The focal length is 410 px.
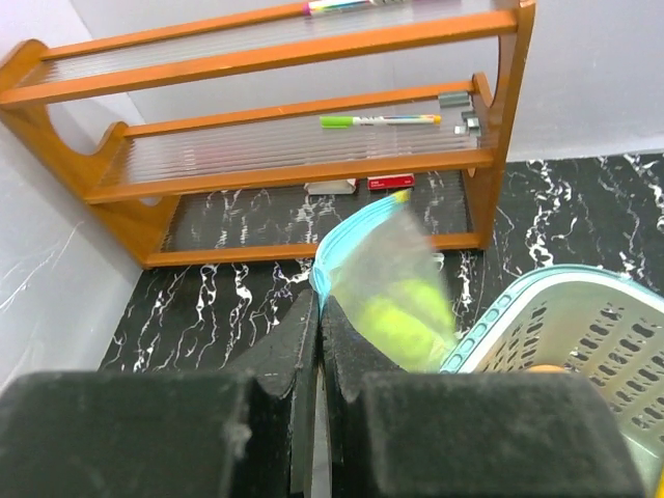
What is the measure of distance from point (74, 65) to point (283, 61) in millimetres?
254

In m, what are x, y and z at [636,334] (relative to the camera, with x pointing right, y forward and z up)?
(0.230, 0.296, -0.061)

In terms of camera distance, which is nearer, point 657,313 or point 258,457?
point 258,457

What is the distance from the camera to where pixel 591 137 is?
58.3 cm

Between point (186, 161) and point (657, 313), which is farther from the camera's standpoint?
point (186, 161)

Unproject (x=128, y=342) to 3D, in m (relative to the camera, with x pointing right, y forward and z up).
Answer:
(-0.264, 0.544, -0.122)

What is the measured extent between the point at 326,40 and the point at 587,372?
1.193 feet

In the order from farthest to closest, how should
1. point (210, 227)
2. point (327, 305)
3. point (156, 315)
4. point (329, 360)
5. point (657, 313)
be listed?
point (210, 227), point (156, 315), point (657, 313), point (327, 305), point (329, 360)

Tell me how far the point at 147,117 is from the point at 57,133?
0.225m

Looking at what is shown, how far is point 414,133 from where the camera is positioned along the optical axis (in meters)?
0.450

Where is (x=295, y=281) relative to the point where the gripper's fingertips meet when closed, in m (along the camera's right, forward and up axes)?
(-0.038, 0.403, -0.021)

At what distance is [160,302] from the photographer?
0.575 m

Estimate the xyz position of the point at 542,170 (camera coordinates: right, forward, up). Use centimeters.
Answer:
(31.7, 58.8, 11.8)

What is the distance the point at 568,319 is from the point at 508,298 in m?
0.073

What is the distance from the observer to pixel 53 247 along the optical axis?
49.8cm

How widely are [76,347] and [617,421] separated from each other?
2.027 feet

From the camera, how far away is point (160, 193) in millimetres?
473

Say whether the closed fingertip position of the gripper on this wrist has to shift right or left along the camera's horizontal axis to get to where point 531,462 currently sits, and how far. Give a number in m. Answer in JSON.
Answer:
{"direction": "right", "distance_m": 0.017}

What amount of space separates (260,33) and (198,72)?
8.2 cm

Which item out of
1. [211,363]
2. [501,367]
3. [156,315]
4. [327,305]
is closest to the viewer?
[327,305]

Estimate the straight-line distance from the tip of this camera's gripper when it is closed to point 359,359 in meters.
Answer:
0.064

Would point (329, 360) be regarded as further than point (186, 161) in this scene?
No

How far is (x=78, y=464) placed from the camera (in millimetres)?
29

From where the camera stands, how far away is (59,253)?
1.666 feet

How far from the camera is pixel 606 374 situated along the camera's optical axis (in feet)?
1.125

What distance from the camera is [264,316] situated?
52.8cm

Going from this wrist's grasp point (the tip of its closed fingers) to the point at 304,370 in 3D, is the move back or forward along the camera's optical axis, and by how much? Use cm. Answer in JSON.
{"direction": "back", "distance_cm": 6.8}
